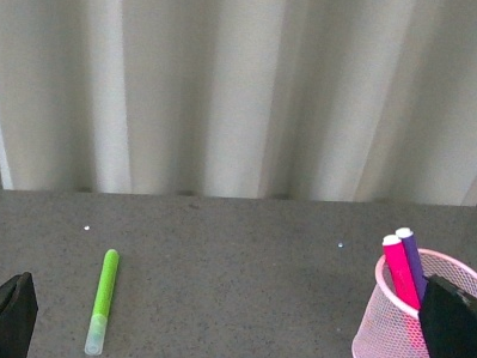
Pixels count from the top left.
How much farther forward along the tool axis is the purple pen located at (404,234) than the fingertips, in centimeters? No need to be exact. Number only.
22

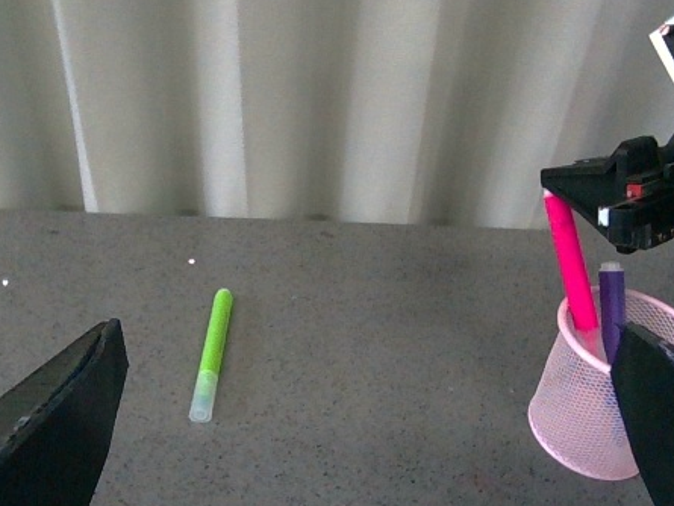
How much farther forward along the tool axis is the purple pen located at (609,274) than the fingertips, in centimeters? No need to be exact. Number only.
25

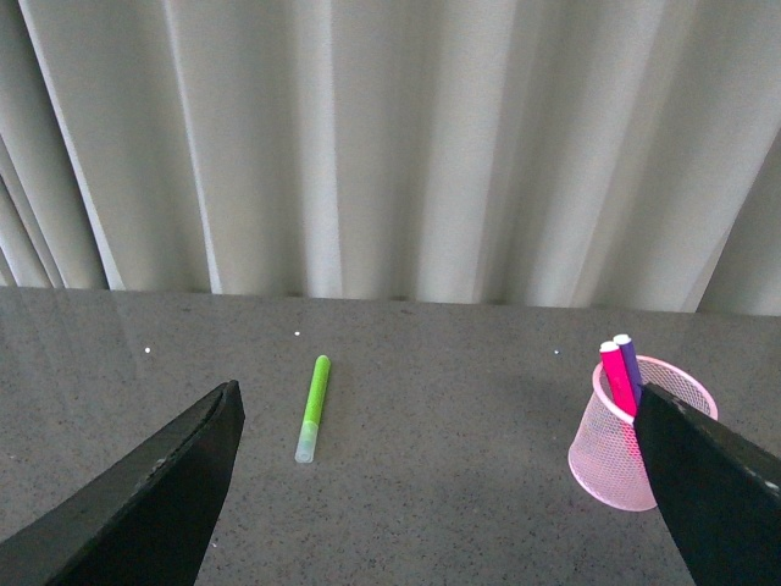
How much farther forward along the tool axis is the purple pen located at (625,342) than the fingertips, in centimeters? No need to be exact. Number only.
23

